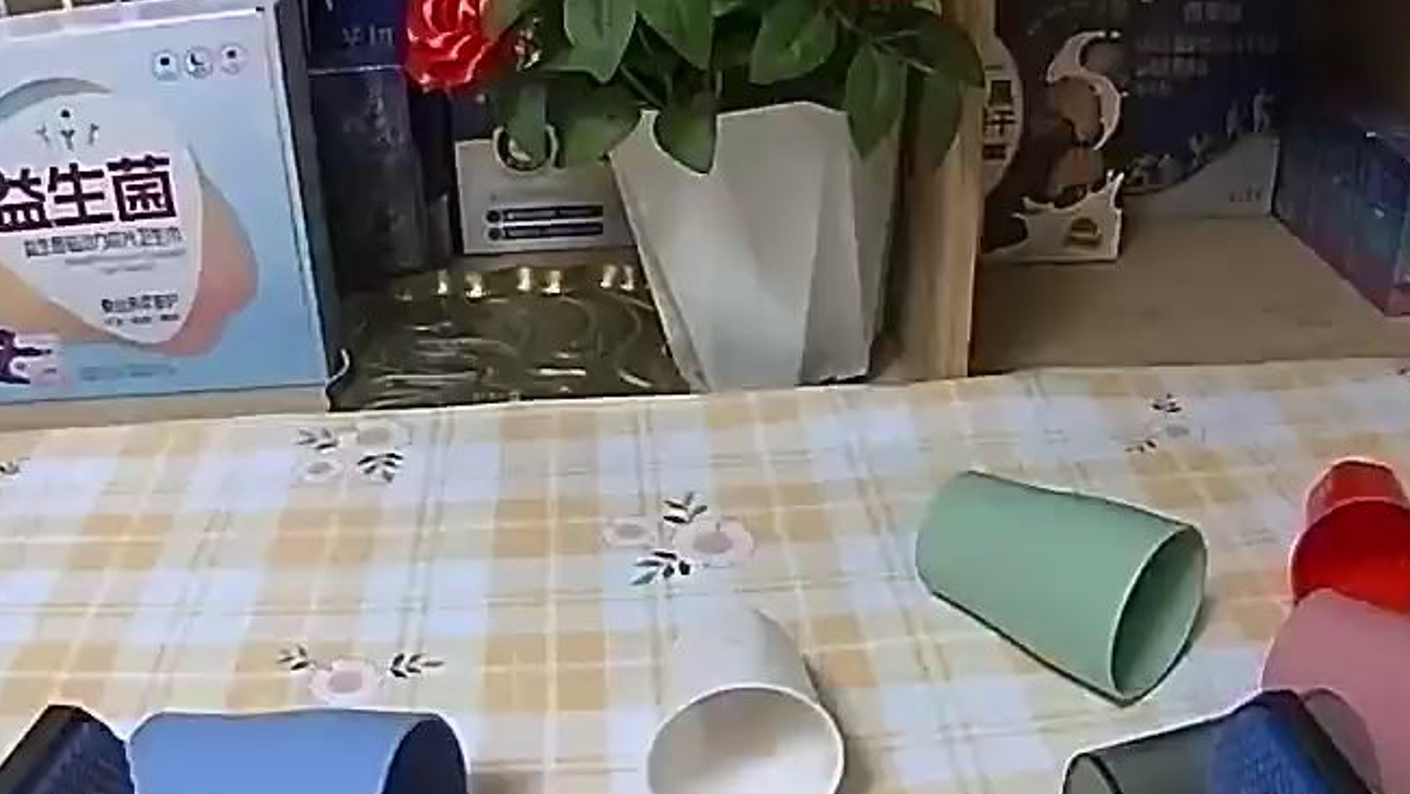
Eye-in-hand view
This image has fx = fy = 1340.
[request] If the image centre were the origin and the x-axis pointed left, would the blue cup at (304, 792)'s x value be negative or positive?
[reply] positive
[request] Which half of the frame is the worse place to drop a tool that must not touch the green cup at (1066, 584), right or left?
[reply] right
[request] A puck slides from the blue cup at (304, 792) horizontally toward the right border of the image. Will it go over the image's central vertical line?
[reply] yes
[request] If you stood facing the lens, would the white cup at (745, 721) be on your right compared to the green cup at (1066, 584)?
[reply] yes
